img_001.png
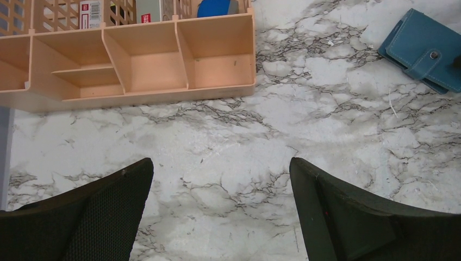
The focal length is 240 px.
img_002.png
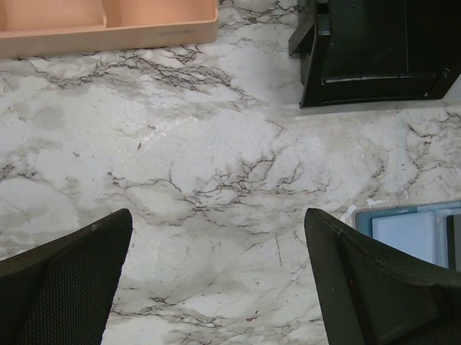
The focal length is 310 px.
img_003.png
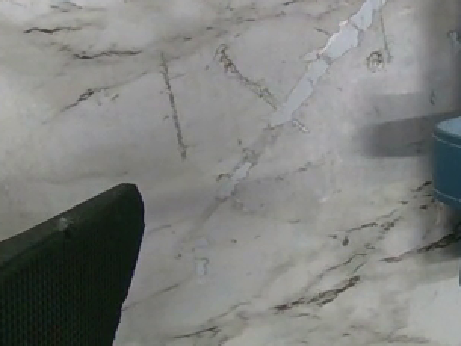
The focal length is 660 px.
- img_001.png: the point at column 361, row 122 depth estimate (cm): 31
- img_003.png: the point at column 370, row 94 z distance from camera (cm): 21
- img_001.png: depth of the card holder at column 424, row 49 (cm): 30
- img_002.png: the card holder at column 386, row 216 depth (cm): 28
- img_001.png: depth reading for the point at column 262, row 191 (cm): 31
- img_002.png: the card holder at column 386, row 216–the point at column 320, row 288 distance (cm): 19
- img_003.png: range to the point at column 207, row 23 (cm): 19
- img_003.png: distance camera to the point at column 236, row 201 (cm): 21
